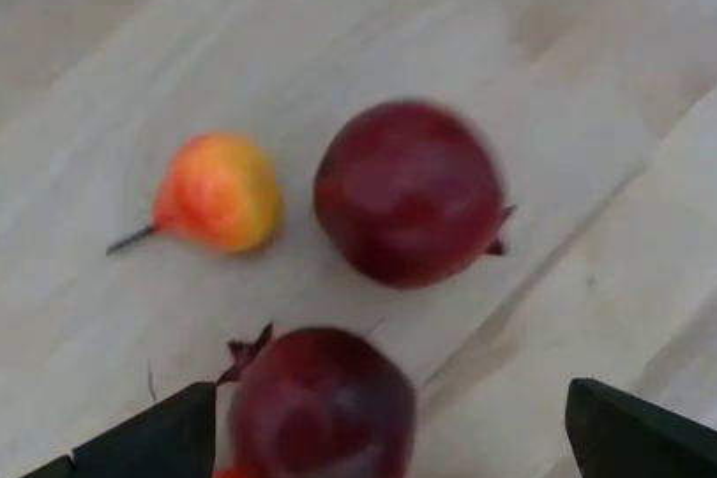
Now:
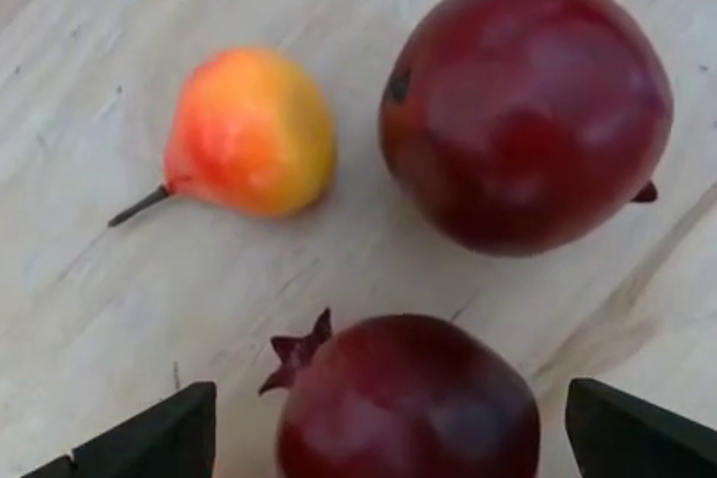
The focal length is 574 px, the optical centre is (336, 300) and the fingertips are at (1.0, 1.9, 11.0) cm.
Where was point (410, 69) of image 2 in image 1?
[333, 159]
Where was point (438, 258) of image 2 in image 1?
[356, 288]
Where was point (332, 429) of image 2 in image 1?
[268, 406]
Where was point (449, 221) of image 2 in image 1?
[359, 262]
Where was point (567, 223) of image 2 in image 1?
[440, 266]
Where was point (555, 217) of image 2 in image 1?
[429, 262]
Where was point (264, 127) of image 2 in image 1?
[229, 189]
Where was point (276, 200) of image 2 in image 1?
[236, 239]
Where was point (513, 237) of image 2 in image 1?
[402, 274]
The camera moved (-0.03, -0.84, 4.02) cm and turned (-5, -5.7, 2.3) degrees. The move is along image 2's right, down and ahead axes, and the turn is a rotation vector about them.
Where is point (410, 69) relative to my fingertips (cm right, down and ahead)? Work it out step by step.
Same point in image 1: (333, 159)
Lens distortion: small
With the camera's turn undone = (333, 159) rotated by (5, 5.7, -2.3) degrees = (384, 103)
Disparity in y = 103 - 69 = 34 px
Pixels from centre = 103 - 300 = -197 px
Depth = (focal length × move down - pixels from centre × move ahead) / disparity = (574 × (-0.84) - (-197) × 4.02) / 34 = (-482.16 - (-791.94)) / 34 = 309.78 / 34 = 9.1 cm
Right of the camera = (x - centre x) × depth / focal length = (410 - 336) × 9.1 / 574 = 1.2 cm
Down from the camera = (y - centre y) × depth / focal length = (69 - 300) × 9.1 / 574 = -3.7 cm
Offset = (right, down, depth) - fingertips = (1.2, -3.7, 9.1) - (1.0, 1.9, 11.0) = (0.2, -5.6, -1.9) cm
Would the fingertips close on that exact spot? no
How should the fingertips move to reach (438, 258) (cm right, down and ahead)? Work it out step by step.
Same point in image 1: (356, 288)
Lens distortion: small
With the camera's turn undone = (356, 288) rotated by (5, 5.7, -2.3) degrees = (412, 235)
Disparity in x = 412 - 438 = -26 px
Pixels from centre = 412 - 336 = 76 px
Depth = (focal length × move right - pixels from centre × move ahead) / disparity = (574 × (-0.03) - 76 × 4.02) / (-26) = (-17.22 - 305.52) / (-26) = -322.74 / (-26) = 12.4 cm
Right of the camera = (x - centre x) × depth / focal length = (438 - 336) × 12.4 / 574 = 2.2 cm
Down from the camera = (y - centre y) × depth / focal length = (258 - 300) × 12.4 / 574 = -0.9 cm
Offset = (right, down, depth) - fingertips = (2.2, -0.9, 12.4) - (1.0, 1.9, 11.0) = (1.2, -2.8, 1.4) cm
Would the fingertips close on that exact spot? no
